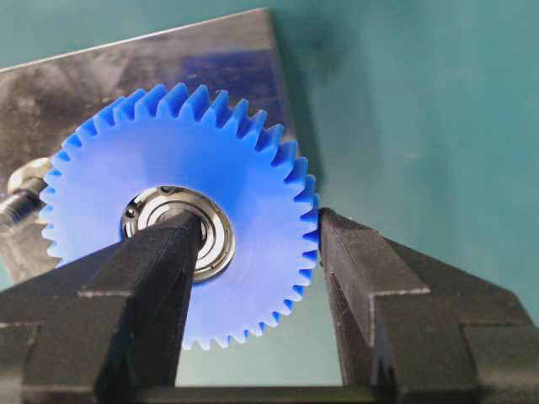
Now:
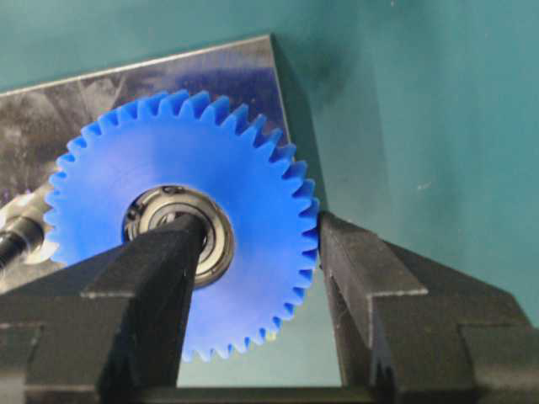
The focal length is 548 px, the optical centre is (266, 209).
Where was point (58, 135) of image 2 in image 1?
[70, 103]
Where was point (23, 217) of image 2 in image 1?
[36, 178]
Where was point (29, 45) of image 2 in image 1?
[41, 21]
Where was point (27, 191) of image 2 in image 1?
[40, 158]
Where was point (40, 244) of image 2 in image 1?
hidden
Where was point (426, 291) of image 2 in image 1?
on the gripper
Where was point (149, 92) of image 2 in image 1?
[154, 62]
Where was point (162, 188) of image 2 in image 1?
moved
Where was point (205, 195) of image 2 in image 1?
moved
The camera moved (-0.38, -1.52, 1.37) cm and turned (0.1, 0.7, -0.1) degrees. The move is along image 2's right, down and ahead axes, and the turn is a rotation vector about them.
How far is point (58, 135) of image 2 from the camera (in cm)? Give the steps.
In image 1: (70, 103)
Lens distortion: small
Corrected for the turn = (70, 103) rotated by (-0.1, -0.7, 0.1) degrees = (63, 103)
Parallax in y = 103 - 135 = -32 px
Pixels from centre = 103 - 209 = -106 px
Depth = (focal length · move down - pixels from centre · move ahead) / parallax = (548 · (-1.52) - (-106) · 1.37) / (-32) = (-832.96 - (-145.22)) / (-32) = -687.74 / (-32) = 21.5 cm
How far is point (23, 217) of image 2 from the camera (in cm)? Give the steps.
In image 1: (36, 178)
Lens distortion: small
Corrected for the turn = (36, 178) rotated by (-0.1, -0.7, 0.1) degrees = (28, 178)
Parallax in y = 178 - 217 = -39 px
Pixels from centre = 178 - 209 = -31 px
Depth = (focal length · move down - pixels from centre · move ahead) / parallax = (548 · (-1.52) - (-31) · 1.37) / (-39) = (-832.96 - (-42.47)) / (-39) = -790.49 / (-39) = 20.3 cm
